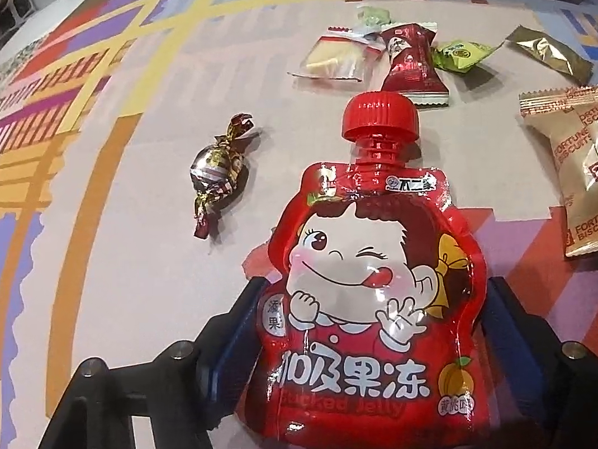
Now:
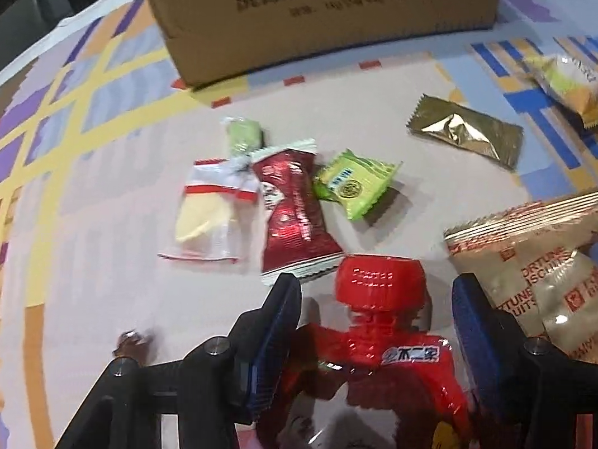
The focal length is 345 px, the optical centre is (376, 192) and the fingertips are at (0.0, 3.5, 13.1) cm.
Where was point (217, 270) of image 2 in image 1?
[340, 92]
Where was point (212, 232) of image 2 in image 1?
[342, 63]
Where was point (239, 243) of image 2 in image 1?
[363, 74]
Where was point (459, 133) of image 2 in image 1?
[545, 51]
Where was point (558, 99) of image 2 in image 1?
out of view
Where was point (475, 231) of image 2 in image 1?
[542, 99]
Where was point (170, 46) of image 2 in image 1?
out of view
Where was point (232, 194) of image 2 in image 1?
[362, 45]
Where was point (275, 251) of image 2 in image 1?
[396, 79]
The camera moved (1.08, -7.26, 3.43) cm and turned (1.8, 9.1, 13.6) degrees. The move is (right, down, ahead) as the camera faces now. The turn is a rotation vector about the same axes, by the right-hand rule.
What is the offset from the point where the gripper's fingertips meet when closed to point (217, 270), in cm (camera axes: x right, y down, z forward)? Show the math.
In image 1: (340, 92)
Lens distortion: large, but it has little effect on this depth
With the camera's turn undone = (340, 92) rotated by (-1.8, -9.1, -13.6) degrees = (262, 118)
Parallax in y = 118 - 270 = -152 px
Pixels from centre = 118 - 192 = -74 px
Depth = (focal length * move down - pixels from centre * move ahead) / parallax = (345 * (-7.26) - (-74) * 3.43) / (-152) = (-2504.7 - (-253.82)) / (-152) = -2250.88 / (-152) = 14.8 cm
Right of the camera ≈ -7.5 cm
Down from the camera ≈ 3.7 cm
Offset = (right, down, depth) - fingertips = (-7.5, 3.7, 14.8) - (0.0, 3.5, 13.1) = (-7.5, 0.2, 1.7) cm
Between the fingers? no
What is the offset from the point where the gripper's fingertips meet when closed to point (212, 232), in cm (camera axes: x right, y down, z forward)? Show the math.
In image 1: (342, 63)
Lens distortion: too large to triangulate
Depth ≈ 14.0 cm
Right of the camera ≈ -7.3 cm
Down from the camera ≈ 1.8 cm
Offset = (right, down, depth) - fingertips = (-7.3, 1.8, 14.0) - (0.0, 3.5, 13.1) = (-7.3, -1.7, 0.9) cm
Between the fingers? no
